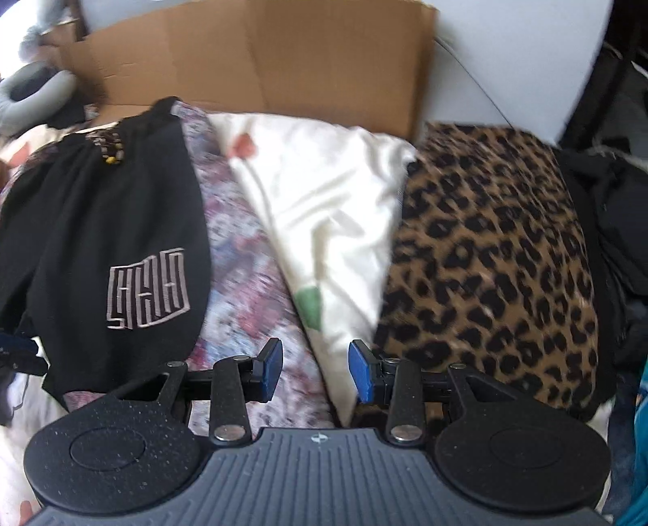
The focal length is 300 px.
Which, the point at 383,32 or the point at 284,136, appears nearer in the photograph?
the point at 383,32

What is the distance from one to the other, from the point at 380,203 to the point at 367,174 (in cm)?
4.1

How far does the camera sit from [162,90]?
1.522 ft

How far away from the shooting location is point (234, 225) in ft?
0.908

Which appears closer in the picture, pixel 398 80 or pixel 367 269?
pixel 367 269

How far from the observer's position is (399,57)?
269 millimetres

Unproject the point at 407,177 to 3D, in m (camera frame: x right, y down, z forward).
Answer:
(0.071, -0.084, 0.241)

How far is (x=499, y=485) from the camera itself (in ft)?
0.119

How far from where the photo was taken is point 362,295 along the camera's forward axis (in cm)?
25.4

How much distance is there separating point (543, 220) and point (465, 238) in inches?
3.92

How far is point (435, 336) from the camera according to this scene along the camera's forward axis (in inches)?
7.38

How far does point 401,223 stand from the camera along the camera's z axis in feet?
0.740

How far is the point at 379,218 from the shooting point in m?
0.290

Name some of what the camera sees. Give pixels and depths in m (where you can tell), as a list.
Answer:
- leopard cloth [494,250]: 0.197 m
- bed [324,202]: 0.305 m
- gray pillow [36,97]
- cardboard [283,57]: 0.326 m

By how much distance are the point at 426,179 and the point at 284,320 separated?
0.160m

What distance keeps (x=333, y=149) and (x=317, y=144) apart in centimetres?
2.3

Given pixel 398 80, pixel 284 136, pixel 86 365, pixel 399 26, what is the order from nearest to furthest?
pixel 86 365, pixel 399 26, pixel 398 80, pixel 284 136

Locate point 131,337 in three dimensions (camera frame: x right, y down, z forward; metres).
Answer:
(-0.167, 0.053, 0.222)
